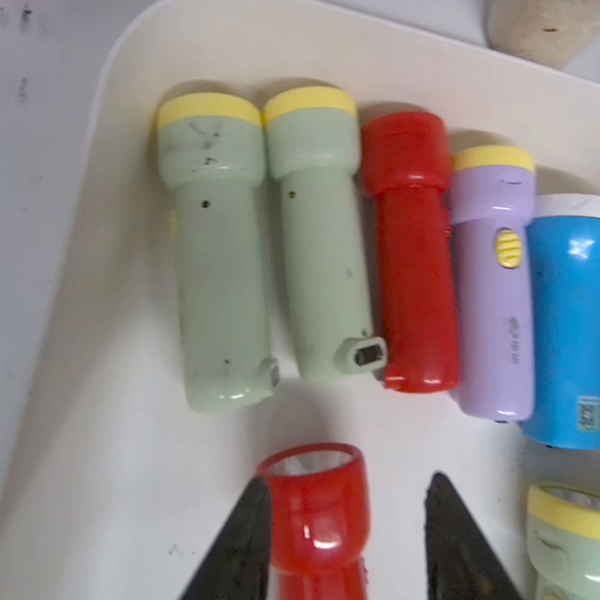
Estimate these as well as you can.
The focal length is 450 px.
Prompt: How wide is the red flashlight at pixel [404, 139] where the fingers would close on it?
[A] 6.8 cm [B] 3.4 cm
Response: [B]

